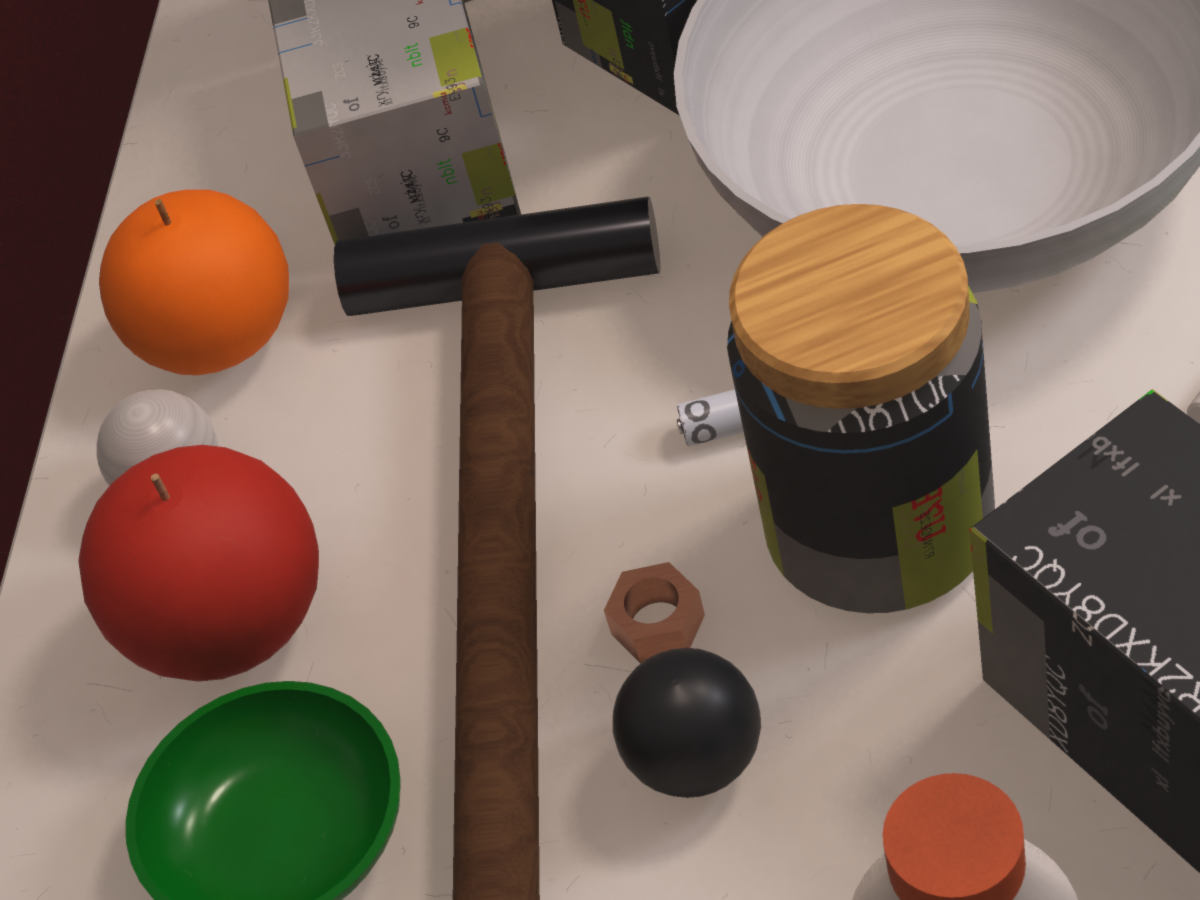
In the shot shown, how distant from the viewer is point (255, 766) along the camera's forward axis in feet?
2.358

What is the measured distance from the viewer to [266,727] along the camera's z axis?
0.720 metres

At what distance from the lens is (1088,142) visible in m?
0.818

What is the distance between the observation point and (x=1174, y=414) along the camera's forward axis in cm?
65.0

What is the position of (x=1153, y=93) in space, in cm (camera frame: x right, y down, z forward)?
(18.9, -12.2, 81.0)

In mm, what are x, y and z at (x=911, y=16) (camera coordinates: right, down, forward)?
(113, -157, 856)

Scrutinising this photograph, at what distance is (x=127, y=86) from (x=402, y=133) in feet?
4.122

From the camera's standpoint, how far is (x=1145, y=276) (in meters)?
0.783

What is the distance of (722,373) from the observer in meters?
0.789

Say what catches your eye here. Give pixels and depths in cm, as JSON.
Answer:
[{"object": "nut", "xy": [646, 593], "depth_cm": 73.1}, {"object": "ball", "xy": [686, 722], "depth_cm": 66.1}]

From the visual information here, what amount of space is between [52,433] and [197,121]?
0.504ft

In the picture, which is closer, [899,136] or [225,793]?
[225,793]

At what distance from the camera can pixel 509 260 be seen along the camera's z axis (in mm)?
805

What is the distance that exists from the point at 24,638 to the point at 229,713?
0.309 feet

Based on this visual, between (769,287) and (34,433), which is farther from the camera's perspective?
(34,433)

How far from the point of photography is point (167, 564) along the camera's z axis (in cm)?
69.9

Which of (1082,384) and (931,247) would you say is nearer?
(931,247)

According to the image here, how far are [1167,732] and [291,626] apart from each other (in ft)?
0.875
